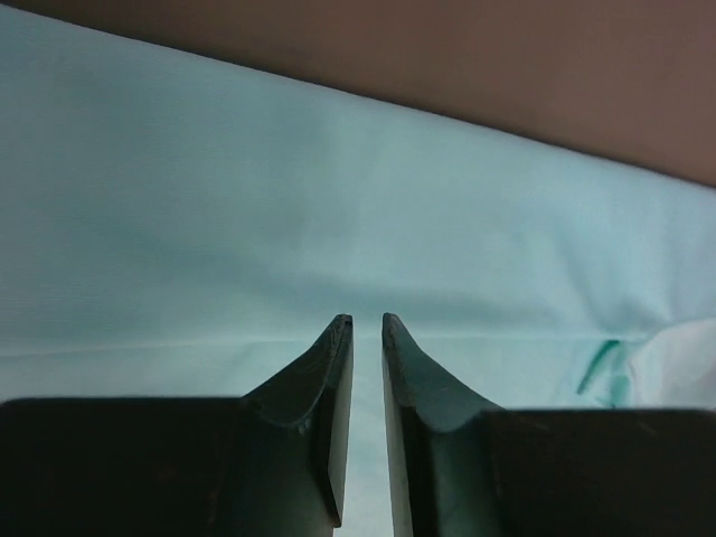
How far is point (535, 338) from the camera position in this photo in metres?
0.268

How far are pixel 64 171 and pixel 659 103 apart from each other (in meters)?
0.267

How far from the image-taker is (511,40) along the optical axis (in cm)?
17.3

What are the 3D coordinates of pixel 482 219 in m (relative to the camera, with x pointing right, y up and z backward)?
(0.056, 0.023, -0.206)

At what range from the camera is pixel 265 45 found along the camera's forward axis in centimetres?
13.8

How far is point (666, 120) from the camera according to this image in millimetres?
231

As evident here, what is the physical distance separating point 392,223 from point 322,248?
0.032m

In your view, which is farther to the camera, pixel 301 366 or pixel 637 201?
pixel 637 201

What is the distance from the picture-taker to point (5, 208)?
0.130 meters

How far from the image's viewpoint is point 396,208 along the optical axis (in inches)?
7.24

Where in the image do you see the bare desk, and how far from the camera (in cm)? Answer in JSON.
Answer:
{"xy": [470, 57], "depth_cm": 16.9}

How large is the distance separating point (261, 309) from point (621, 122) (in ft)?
0.649

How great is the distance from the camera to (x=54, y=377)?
0.157m

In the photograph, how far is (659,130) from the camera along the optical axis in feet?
0.761

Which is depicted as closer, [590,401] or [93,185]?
[93,185]

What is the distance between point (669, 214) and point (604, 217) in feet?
0.197

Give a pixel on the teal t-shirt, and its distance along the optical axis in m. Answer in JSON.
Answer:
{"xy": [281, 224], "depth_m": 0.167}

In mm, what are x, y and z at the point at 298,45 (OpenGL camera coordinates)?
(-21, 73, -142)
